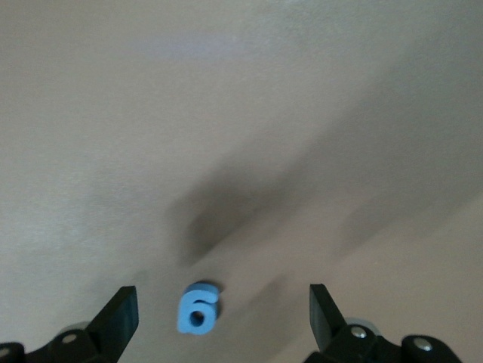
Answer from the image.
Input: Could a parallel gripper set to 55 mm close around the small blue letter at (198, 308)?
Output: yes
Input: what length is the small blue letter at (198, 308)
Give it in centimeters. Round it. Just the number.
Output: 3
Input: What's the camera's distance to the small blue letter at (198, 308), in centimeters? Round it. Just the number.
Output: 18
